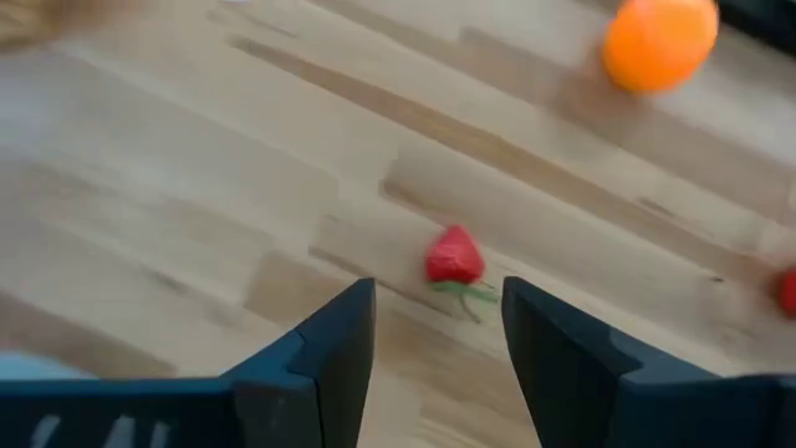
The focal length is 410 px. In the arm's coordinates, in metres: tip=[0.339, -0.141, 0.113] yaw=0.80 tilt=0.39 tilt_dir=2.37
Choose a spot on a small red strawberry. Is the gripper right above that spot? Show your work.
Small red strawberry: at (454, 259)
Going straight down, the gripper lands at: (422, 266)
Error right in the image ≈ 0.017 m
Error up in the image ≈ 0.004 m
Image right, in the arm's axes = (cos(yaw), sin(yaw)) = (cos(0.80), sin(0.80)) = (0.697, 0.717)
Image up, in the arm's axes = (-sin(yaw), cos(yaw)) = (-0.717, 0.697)
Move = error right * image right + error up * image up = 0.017 * (0.697, 0.717) + 0.004 * (-0.717, 0.697) = (0.009, 0.015) m
New position = tip + move = (0.339, -0.141) + (0.009, 0.015) = (0.348, -0.126) m
Length of the move = sqrt(0.009^2 + 0.015^2) = 0.017 m
Lined up (within 0.02 m)? 0.017 < 0.02, so yes
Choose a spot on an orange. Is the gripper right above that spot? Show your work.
Orange: at (658, 42)
Going straight down, the gripper lands at: (422, 266)
Error right in the image ≈ 0.118 m
Error up in the image ≈ 0.115 m
Image right, in the arm's axes = (cos(yaw), sin(yaw)) = (cos(0.80), sin(0.80)) = (0.697, 0.717)
Image up, in the arm's axes = (-sin(yaw), cos(yaw)) = (-0.717, 0.697)
Move = error right * image right + error up * image up = 0.118 * (0.697, 0.717) + 0.115 * (-0.717, 0.697) = (0.000, 0.165) m
New position = tip + move = (0.339, -0.141) + (0.000, 0.165) = (0.339, 0.024) m
Length of the move = sqrt(0.000^2 + 0.165^2) = 0.165 m
Lined up (within 0.02 m)? 0.165 >= 0.02, so no
